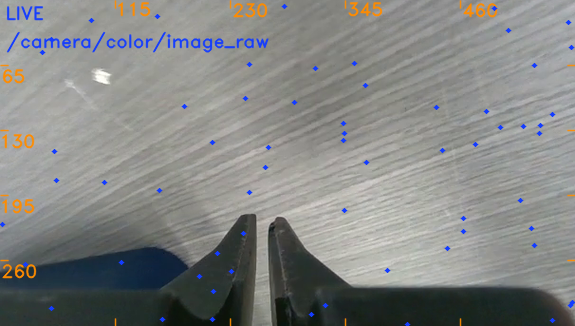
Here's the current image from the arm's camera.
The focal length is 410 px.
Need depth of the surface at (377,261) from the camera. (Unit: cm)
19.1 cm
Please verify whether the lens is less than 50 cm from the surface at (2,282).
yes
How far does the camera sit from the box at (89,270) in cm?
23.0 cm
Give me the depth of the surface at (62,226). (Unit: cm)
24.2 cm
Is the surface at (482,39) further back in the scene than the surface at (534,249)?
no
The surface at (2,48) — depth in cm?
19.5 cm
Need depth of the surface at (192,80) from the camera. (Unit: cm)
17.6 cm
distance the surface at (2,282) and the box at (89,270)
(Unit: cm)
9.1 cm
